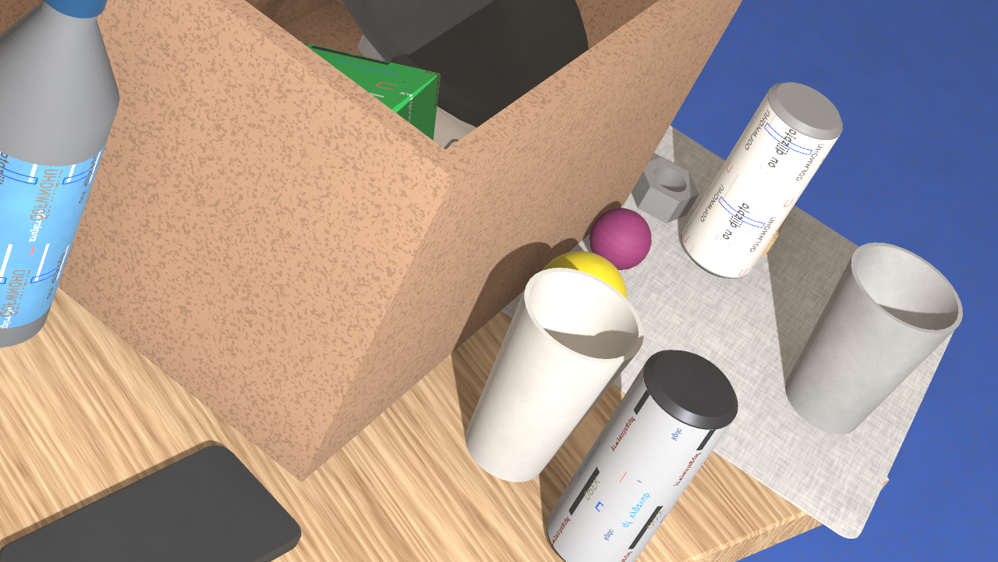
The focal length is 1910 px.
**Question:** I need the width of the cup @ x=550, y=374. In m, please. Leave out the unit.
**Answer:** 0.06

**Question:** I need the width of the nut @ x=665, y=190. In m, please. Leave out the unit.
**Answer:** 0.04

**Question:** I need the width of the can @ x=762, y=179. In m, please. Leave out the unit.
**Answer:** 0.05

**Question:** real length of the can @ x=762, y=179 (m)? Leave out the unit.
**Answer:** 0.14

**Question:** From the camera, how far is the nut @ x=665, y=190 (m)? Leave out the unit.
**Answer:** 1.28

